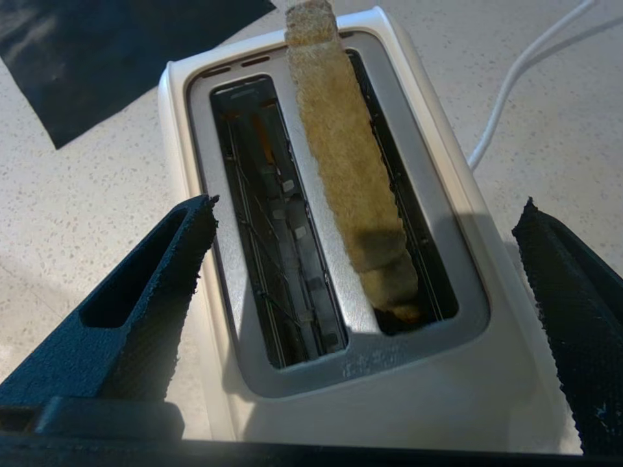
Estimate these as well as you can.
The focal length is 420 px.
[INFO] point (555, 183) distance to camera: 332 millimetres
[INFO] farther one between point (267, 377) and point (557, 305): point (267, 377)
[INFO] farther from camera (point (367, 358) vs point (609, 73)): point (609, 73)
